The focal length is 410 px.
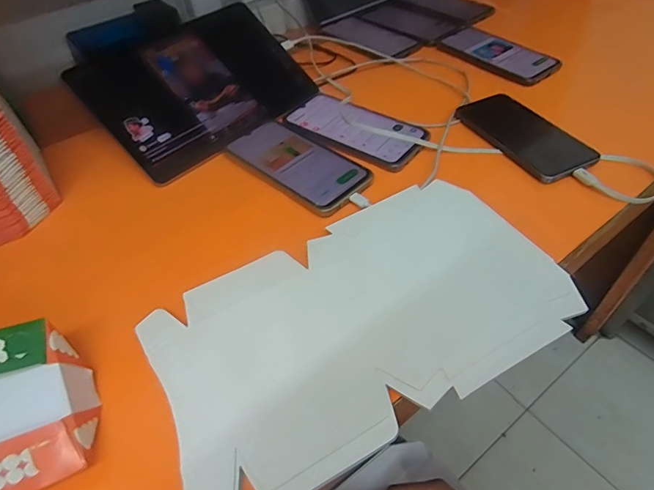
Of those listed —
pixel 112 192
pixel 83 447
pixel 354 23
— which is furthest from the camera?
pixel 354 23

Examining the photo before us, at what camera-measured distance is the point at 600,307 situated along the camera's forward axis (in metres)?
0.980

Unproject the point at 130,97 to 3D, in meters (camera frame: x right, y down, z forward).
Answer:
(-0.221, -0.165, 0.487)

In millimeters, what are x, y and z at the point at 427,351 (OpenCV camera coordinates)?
(76, 81, 302)

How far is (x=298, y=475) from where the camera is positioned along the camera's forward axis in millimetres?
255

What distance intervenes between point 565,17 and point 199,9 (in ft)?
2.332

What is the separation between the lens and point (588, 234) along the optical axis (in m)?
0.413

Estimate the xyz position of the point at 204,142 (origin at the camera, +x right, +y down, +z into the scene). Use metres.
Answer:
(-0.140, -0.118, 0.492)

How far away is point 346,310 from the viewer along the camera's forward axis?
333 millimetres

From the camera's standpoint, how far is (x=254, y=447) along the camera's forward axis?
267mm

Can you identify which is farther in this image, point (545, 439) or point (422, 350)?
point (545, 439)

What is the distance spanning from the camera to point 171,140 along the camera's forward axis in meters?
0.485

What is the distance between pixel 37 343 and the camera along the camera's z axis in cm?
28.8

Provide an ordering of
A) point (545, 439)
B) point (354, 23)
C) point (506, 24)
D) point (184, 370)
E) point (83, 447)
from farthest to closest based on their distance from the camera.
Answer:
point (545, 439) → point (506, 24) → point (354, 23) → point (184, 370) → point (83, 447)

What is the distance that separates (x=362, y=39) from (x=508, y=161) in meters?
0.354

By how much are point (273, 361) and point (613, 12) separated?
907 mm

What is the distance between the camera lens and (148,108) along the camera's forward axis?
48.9 cm

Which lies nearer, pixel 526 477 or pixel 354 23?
pixel 354 23

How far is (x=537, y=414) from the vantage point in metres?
1.024

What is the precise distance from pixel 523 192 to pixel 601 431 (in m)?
0.883

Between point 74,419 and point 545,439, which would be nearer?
point 74,419

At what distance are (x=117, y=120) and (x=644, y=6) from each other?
0.872 meters

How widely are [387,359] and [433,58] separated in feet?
1.599
